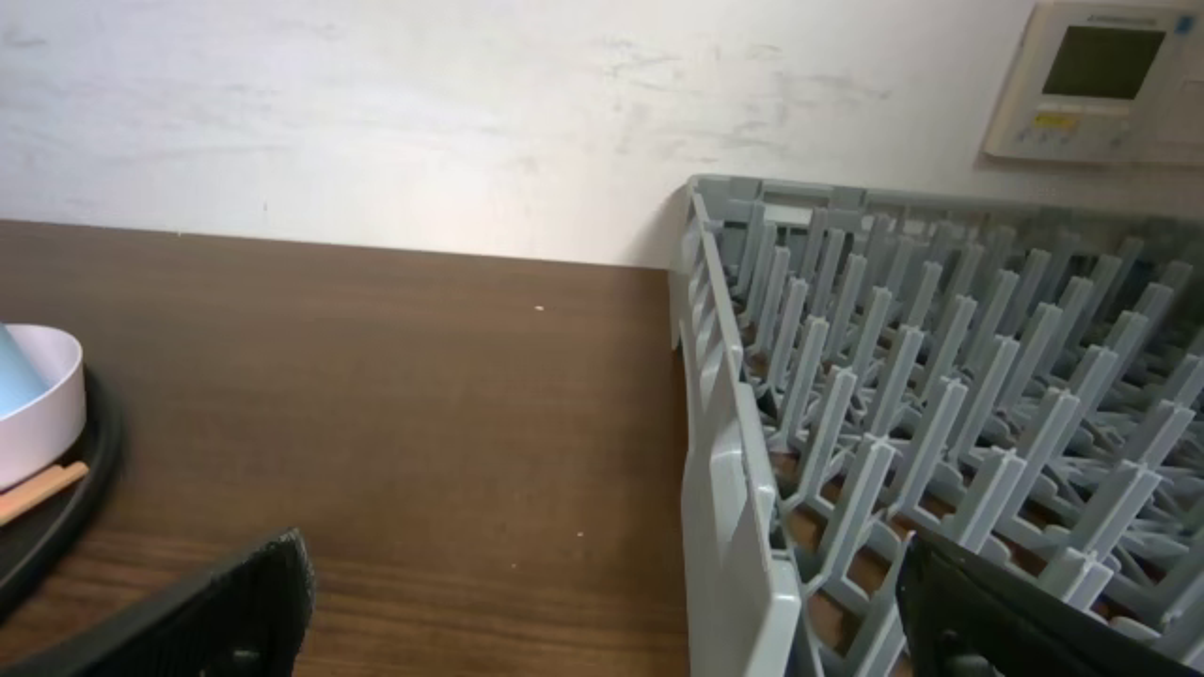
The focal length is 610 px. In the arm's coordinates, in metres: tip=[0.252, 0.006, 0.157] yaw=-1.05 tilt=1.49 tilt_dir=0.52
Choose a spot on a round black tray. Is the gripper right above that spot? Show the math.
Round black tray: at (40, 535)
Where the gripper would land: below the image
Gap right in the image ≈ -0.257 m
Gap up in the image ≈ 0.137 m
Image right, in the arm's axes = (cos(yaw), sin(yaw)) = (cos(-1.05), sin(-1.05)) = (0.498, -0.867)
Image up, in the arm's axes = (-sin(yaw), cos(yaw)) = (0.867, 0.498)
Move = gap right × image right + gap up × image up = -0.257 × (0.498, -0.867) + 0.137 × (0.867, 0.498) = (-0.009, 0.291) m
Goal = tip + move = (0.252, 0.006) + (-0.009, 0.291) = (0.243, 0.297) m
Length of the move = √((-0.009)² + 0.291²) = 0.291 m
Lined up (within 0.02 m)? 0.291 ≥ 0.02, so no
